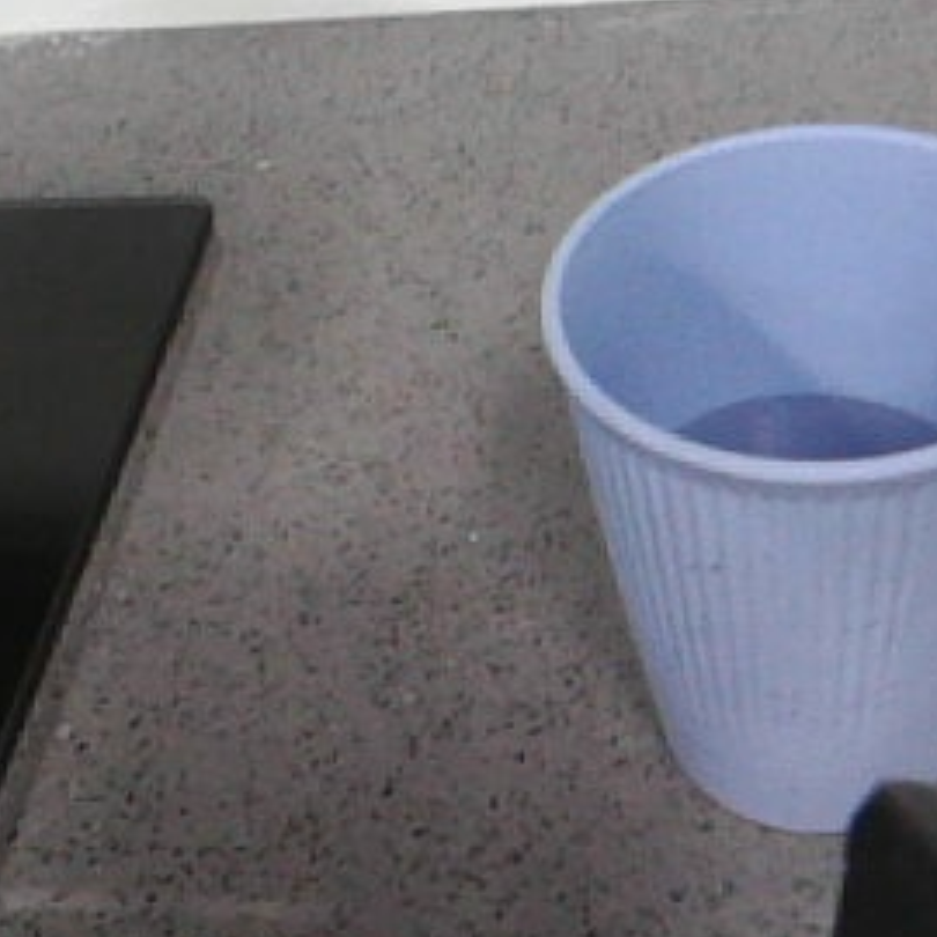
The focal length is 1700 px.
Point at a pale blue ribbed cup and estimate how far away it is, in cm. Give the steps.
Pixel: (869, 310)
Edges: (670, 741), (890, 130)
Apparent size = sqrt((890 - 670)^2 + (741 - 130)^2) = 649 px
Real size: about 11.2 cm
Depth = focal length * real size / apparent size = 1700 * 11.2 / 649 = 29.3 cm
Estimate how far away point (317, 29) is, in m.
0.533
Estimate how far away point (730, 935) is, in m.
0.299
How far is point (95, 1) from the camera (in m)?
0.555
